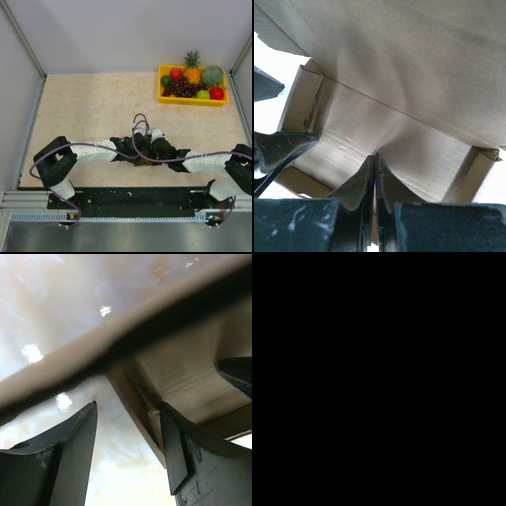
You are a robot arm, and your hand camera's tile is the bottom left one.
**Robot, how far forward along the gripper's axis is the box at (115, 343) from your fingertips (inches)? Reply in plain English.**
The remaining forward travel before the fingers are even with the box at (115, 343) is 1.0 inches.

